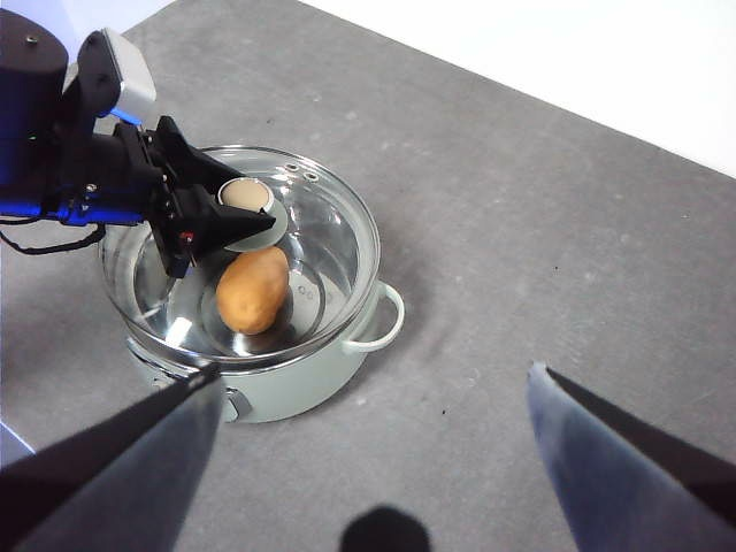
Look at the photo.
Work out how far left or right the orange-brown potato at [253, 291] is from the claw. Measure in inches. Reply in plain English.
The lateral move that lines the hand up with the orange-brown potato at [253, 291] is 4.6 inches left.
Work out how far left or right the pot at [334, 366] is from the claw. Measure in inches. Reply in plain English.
The lateral move that lines the hand up with the pot at [334, 366] is 1.5 inches left.
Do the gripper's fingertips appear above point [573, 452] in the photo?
Yes.
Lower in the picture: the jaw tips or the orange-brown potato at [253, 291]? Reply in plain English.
The jaw tips are lower in the picture.
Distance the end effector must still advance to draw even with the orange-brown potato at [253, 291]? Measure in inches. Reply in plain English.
Only counting the approach direction, the orange-brown potato at [253, 291] is forward of the fingertip plane by 13.2 inches.
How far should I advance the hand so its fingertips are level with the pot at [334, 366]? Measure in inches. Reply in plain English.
In the pointing direction, the distance still to close between the jaws and the pot at [334, 366] is 11.3 inches.
